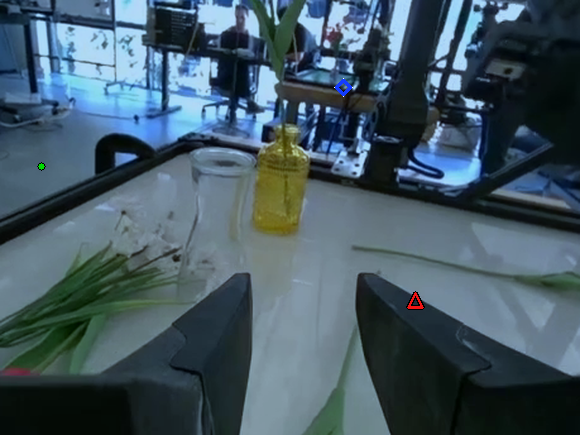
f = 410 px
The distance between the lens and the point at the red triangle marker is 8.9 cm.
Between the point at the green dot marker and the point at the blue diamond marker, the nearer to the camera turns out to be the point at the blue diamond marker.
